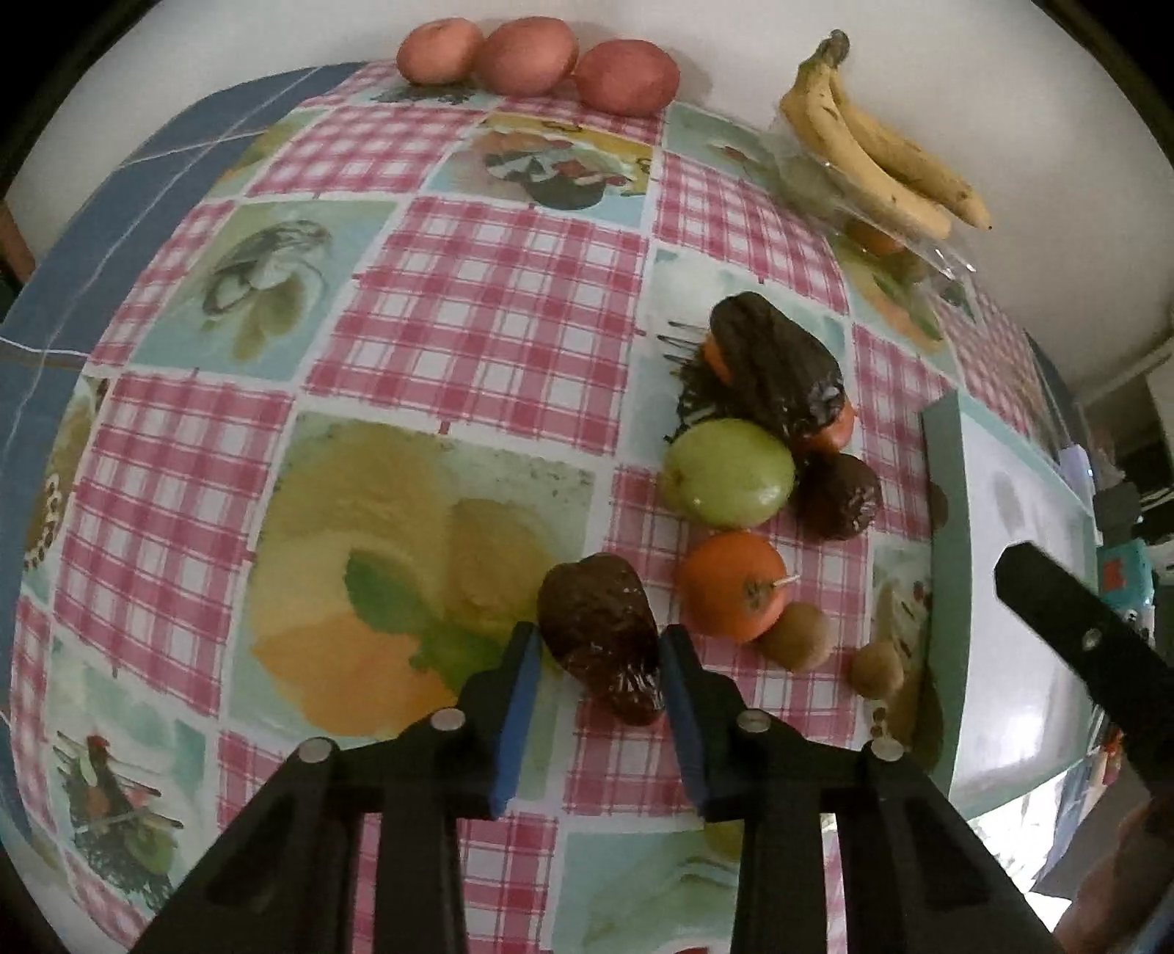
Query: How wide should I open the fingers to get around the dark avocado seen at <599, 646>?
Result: Approx. 0.029 m.
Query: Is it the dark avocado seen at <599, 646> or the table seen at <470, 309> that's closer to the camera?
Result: The dark avocado.
